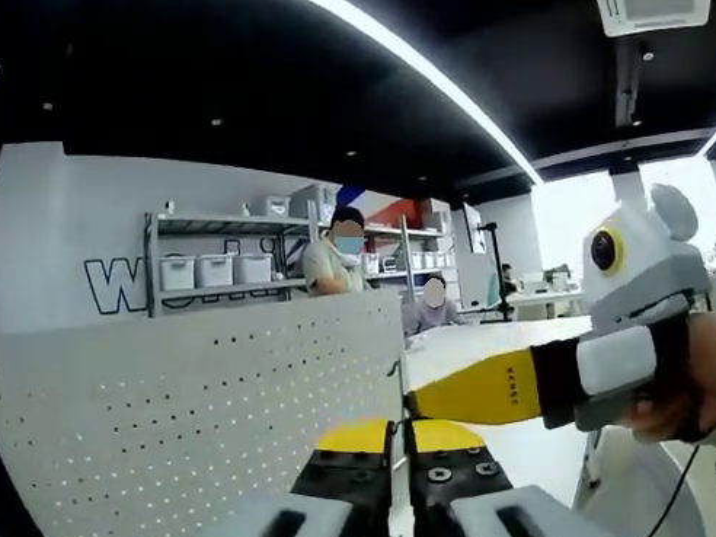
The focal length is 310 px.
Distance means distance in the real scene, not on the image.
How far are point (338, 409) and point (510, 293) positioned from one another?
3.85 meters

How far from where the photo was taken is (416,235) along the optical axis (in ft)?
14.12

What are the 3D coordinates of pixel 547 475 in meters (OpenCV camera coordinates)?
(0.319, 0.364, 0.370)

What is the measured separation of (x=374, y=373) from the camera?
1.736 feet

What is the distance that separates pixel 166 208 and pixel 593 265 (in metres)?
2.44

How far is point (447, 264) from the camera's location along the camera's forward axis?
15.411ft

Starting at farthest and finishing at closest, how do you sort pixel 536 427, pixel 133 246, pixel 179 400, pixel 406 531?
pixel 133 246
pixel 536 427
pixel 406 531
pixel 179 400

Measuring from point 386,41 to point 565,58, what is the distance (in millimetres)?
1895

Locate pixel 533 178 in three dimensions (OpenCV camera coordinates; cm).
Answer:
(299.7, -159.9, 456.3)

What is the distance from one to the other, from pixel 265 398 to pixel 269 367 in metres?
0.04

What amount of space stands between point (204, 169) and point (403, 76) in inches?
83.95

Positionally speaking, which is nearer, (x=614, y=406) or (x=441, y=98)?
(x=614, y=406)

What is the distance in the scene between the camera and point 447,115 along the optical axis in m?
3.13

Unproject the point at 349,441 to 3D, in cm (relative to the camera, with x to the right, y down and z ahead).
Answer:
(-0.4, 5.5, 8.7)

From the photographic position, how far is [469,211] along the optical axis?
2.12 meters

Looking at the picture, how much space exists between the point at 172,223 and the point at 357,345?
2.20 meters

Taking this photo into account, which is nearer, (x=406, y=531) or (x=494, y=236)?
(x=406, y=531)

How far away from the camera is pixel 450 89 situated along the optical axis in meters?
2.12

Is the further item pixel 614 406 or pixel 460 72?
pixel 460 72

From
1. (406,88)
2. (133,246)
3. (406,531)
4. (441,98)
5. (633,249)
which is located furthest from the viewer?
(441,98)

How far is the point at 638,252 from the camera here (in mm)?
104

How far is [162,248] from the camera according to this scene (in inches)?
93.56

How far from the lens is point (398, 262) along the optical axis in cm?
400.3
